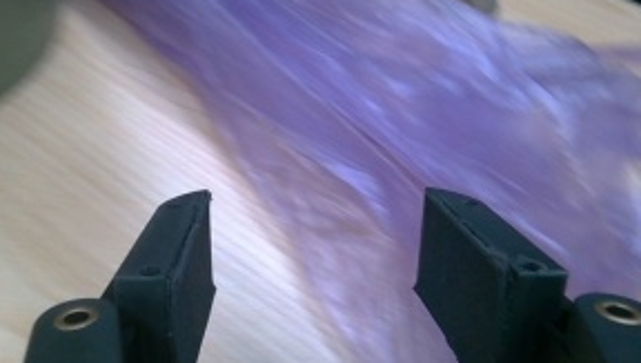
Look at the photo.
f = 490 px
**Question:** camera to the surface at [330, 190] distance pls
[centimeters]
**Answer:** I'd estimate 18.0 cm.

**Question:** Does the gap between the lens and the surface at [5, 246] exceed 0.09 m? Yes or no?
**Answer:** yes

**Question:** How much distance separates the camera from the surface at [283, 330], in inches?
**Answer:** 5.6 in from the camera.

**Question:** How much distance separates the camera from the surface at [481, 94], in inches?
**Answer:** It's roughly 9.0 in from the lens.

